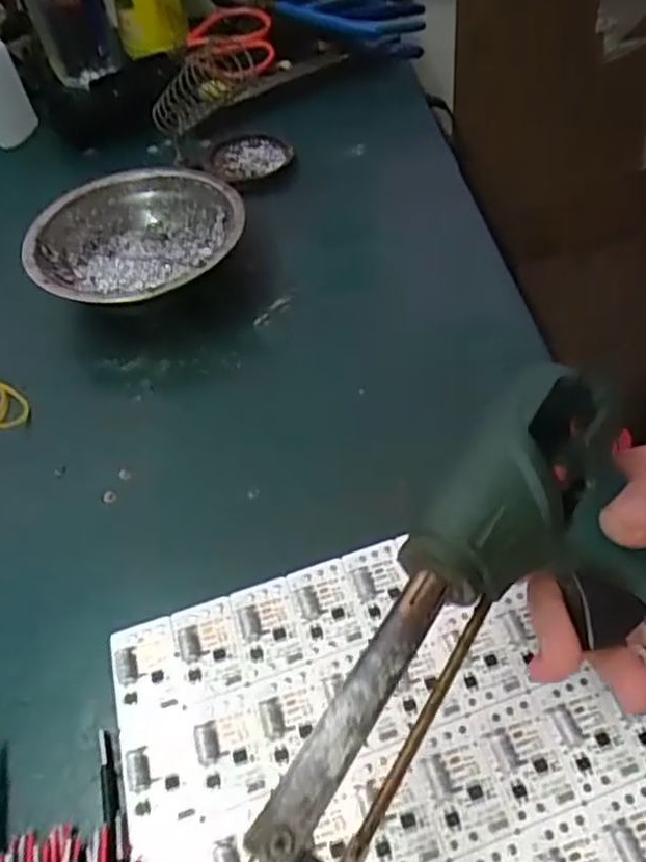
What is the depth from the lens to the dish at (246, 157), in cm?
50.2
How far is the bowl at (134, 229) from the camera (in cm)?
42.0
